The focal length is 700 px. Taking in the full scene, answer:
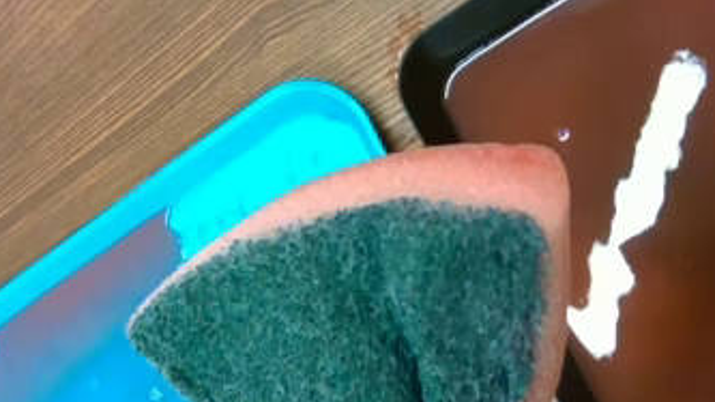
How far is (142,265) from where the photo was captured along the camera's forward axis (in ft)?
1.459

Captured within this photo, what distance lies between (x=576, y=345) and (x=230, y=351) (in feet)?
0.893

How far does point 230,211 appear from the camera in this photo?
1.366 feet

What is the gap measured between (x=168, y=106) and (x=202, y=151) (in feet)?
0.169

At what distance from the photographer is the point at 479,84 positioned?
0.346m

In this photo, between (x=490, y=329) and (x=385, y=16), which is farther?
(x=385, y=16)

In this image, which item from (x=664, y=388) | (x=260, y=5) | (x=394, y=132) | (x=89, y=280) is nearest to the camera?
(x=664, y=388)

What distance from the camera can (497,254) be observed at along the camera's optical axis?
7.6 centimetres

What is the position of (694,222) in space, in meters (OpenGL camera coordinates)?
(0.150, -0.009, -0.299)

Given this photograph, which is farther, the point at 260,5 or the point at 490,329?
the point at 260,5

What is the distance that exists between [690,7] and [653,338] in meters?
0.149

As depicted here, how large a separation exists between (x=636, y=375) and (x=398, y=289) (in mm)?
270

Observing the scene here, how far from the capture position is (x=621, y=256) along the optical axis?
0.312 meters

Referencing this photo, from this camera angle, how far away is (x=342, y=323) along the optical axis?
7.6 centimetres

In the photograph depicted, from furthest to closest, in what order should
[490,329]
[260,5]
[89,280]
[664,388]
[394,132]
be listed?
[89,280] → [260,5] → [394,132] → [664,388] → [490,329]

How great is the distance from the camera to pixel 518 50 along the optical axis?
0.340m

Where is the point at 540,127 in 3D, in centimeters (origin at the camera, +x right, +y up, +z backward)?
(8.8, 3.5, -33.3)

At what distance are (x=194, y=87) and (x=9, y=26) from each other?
0.170m

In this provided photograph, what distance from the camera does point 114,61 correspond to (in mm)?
467

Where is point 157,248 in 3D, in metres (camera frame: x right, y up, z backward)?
(-0.122, -0.030, -0.440)

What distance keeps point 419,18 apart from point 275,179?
11.9 centimetres

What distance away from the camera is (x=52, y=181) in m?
0.488

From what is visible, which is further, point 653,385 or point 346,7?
point 346,7
